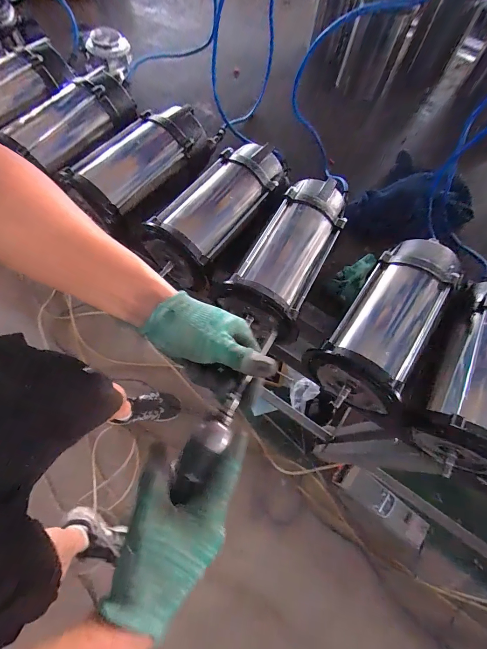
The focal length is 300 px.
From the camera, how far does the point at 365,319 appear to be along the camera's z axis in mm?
447

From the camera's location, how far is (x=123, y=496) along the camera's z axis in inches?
42.98

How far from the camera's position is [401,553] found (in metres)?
1.01

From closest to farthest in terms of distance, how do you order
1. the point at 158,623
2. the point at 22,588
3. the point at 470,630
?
the point at 158,623 → the point at 22,588 → the point at 470,630

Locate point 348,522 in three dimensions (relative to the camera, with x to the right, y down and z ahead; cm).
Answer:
(37.5, 70.4, 108.1)

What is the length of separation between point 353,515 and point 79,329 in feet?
4.27

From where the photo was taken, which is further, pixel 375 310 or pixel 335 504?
pixel 335 504

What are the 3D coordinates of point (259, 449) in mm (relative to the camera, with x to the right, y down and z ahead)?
(64, 490, 1191)

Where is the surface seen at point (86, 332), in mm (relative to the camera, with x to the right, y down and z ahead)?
(-675, 33, 1307)

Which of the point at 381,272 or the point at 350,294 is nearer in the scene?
the point at 381,272

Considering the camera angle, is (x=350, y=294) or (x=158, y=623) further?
(x=350, y=294)

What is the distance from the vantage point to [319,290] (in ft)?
1.74

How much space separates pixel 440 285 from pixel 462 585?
3.912 feet

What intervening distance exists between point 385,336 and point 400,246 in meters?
0.15

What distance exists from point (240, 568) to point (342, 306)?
1.13 m

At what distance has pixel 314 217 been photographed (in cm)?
47.1

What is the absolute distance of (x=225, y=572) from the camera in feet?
3.67

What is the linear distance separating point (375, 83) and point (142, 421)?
1363mm

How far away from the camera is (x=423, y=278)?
1.416 ft

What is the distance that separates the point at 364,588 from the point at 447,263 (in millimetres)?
1142

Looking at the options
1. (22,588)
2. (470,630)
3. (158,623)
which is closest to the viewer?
(158,623)

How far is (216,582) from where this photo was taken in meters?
1.11

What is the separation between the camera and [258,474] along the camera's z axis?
1.19m
